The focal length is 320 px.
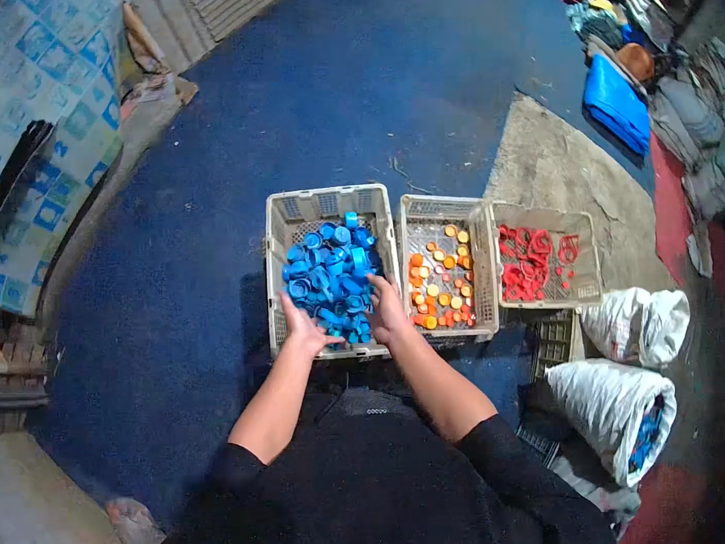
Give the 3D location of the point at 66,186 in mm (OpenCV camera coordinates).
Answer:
(-1466, -445, 994)

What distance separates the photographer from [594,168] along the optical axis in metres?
1.64

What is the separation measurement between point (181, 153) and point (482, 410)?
1891mm

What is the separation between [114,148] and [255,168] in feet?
2.78

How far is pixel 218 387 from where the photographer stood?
1330 millimetres

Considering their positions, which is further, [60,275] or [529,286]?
[60,275]

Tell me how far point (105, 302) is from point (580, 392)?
2284 millimetres

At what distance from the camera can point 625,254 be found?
1502 millimetres

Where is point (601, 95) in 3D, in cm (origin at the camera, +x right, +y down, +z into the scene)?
(213.2, -152.0, 180.0)

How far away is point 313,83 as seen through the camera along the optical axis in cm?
167.5

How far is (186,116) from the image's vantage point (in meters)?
1.56

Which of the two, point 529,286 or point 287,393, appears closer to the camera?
point 287,393

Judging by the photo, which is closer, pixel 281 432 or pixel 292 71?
pixel 281 432

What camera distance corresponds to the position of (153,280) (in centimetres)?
139.1

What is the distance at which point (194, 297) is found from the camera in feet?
4.62

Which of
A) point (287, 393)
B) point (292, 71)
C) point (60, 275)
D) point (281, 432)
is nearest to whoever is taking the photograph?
point (281, 432)

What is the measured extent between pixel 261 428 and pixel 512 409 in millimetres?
1403

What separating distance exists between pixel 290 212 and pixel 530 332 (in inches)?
48.76

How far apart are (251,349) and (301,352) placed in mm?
1095

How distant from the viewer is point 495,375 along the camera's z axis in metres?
1.43

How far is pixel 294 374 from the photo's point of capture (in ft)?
1.62

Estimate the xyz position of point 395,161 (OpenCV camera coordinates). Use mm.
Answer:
(183, -596, 1620)

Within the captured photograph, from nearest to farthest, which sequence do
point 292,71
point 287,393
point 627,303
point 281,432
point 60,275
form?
point 281,432 → point 287,393 → point 627,303 → point 60,275 → point 292,71
